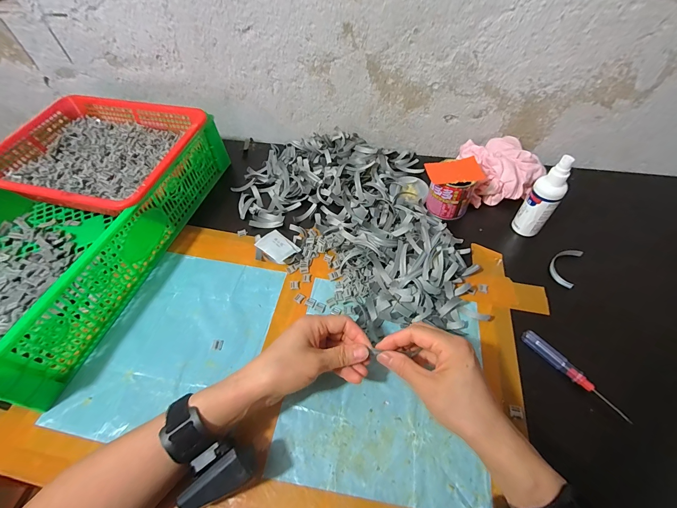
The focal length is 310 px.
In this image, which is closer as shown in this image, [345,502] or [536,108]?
[345,502]

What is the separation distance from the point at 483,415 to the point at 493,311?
7.08 inches

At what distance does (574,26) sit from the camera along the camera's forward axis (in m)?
0.422

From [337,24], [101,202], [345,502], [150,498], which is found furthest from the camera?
[337,24]

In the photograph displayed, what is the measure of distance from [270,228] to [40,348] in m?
0.306

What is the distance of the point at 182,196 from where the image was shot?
0.519 meters

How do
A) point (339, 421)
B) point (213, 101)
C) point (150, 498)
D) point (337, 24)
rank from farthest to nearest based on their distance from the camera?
1. point (213, 101)
2. point (337, 24)
3. point (339, 421)
4. point (150, 498)

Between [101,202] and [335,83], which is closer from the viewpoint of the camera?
[101,202]

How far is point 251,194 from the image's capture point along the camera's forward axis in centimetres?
56.4

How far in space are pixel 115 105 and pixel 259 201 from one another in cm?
33.0

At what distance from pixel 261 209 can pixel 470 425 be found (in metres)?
0.423

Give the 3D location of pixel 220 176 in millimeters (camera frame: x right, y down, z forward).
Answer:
(-228, -149, 605)

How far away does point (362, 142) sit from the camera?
0.607 m

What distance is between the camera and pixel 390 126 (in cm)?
58.7

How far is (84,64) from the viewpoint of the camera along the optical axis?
61.6 cm

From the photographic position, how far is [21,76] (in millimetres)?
662

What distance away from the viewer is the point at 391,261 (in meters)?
0.441

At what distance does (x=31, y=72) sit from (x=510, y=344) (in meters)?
1.013

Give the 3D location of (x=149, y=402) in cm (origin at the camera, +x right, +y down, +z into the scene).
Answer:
(-21.3, 16.8, 35.5)

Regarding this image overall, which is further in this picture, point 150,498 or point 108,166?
point 108,166

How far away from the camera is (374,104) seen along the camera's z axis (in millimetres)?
560

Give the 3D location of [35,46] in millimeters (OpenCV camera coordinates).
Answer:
(-577, -395, 598)

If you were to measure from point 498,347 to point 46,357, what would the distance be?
52.0 centimetres
